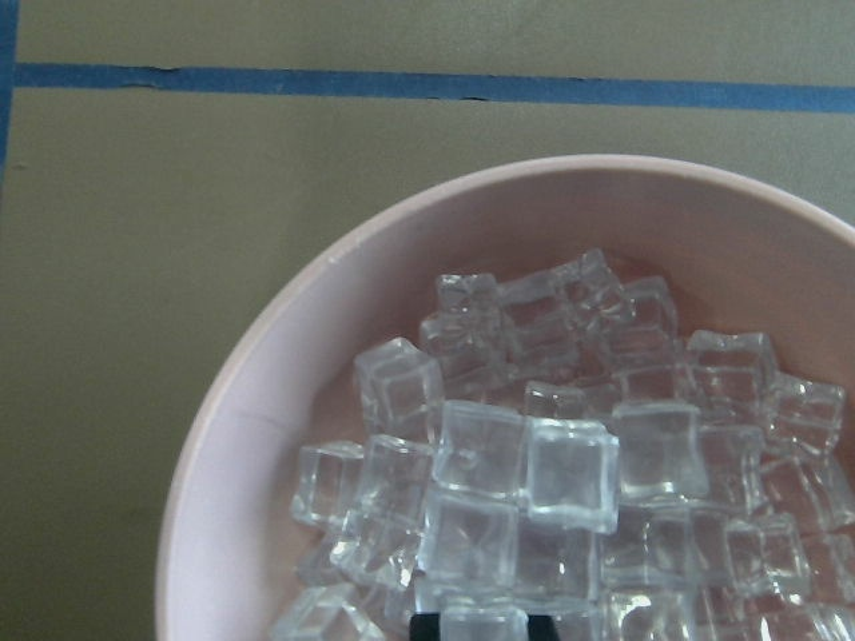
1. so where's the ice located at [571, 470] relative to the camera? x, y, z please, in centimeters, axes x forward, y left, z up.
(17.1, -3.9, -4.2)
